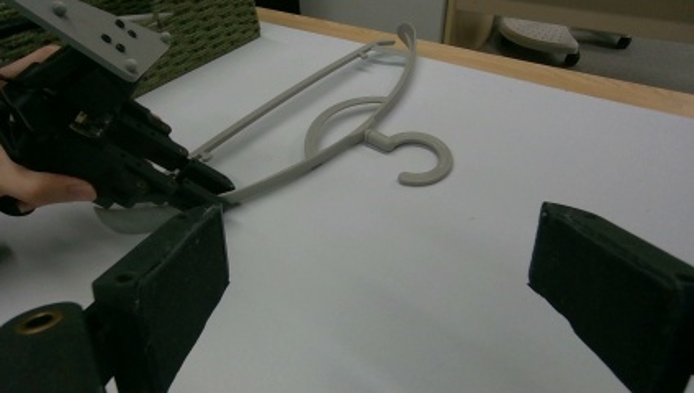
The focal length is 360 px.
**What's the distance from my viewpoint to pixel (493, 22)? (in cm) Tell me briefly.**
Roughly 180.2 centimetres from the viewpoint.

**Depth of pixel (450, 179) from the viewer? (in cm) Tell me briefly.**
Roughly 28.9 centimetres.

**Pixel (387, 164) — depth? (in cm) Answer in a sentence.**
I'd estimate 30.8 centimetres.

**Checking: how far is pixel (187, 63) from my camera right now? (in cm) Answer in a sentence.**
The depth is 45.4 centimetres.

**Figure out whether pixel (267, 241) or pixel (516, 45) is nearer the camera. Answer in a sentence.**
The nearer one is pixel (267, 241).

